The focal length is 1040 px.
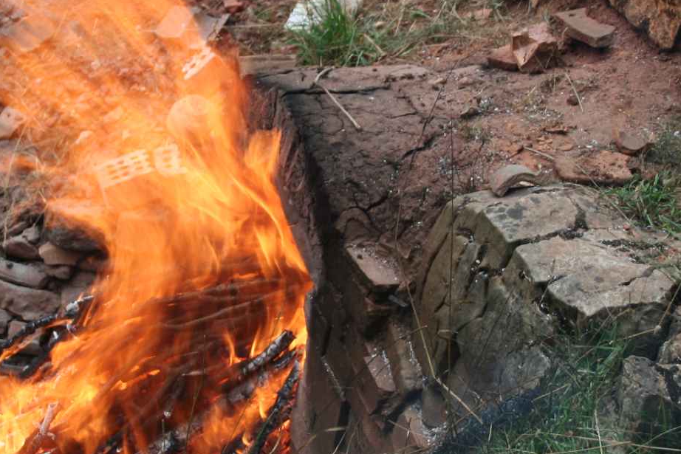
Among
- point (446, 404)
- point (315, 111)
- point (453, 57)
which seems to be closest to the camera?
point (446, 404)

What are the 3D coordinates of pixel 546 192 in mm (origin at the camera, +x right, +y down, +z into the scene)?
(693, -118, 3522)

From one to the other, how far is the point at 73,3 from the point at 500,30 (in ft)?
8.85

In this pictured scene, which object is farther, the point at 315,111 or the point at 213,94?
the point at 213,94

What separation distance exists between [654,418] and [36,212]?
3362 mm

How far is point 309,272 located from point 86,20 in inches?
114

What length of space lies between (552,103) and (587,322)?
56.5 inches

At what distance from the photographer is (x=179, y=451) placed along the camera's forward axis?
13.2 feet

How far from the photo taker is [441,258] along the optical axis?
357 cm

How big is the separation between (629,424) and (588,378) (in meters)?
0.18

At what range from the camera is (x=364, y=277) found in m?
3.65

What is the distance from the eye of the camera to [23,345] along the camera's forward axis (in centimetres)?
478

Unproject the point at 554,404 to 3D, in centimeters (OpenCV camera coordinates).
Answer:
(59, 49, 291)

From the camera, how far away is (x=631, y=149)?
378 cm

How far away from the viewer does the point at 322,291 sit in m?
3.83

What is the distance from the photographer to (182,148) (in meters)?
4.76

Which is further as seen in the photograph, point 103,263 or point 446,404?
point 103,263

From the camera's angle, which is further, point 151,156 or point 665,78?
point 151,156

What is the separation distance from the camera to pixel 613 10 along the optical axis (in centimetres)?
449

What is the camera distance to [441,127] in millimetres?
3964

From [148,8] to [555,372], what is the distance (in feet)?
13.3

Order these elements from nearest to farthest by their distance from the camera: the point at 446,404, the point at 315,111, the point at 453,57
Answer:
the point at 446,404 < the point at 315,111 < the point at 453,57

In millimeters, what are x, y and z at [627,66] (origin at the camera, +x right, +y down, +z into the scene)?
(1161, -650, 4229)
